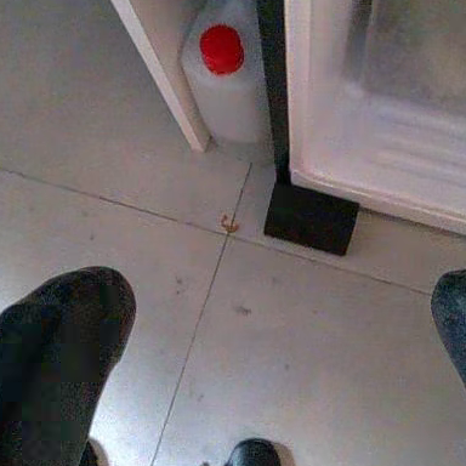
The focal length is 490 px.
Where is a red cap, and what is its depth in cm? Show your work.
Pixel: (222, 64)
Edge pixels: (214, 25), (228, 74)
Size in the image = sqrt((228 - 214)^2 + (74 - 25)^2) = 51 px
True size: about 4.4 cm
Distance = focal length * true size / size in the image = 490 * 4.4 / 51 = 42.3 cm
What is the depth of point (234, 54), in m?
0.45
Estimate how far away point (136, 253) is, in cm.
64.5
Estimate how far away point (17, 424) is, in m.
0.06
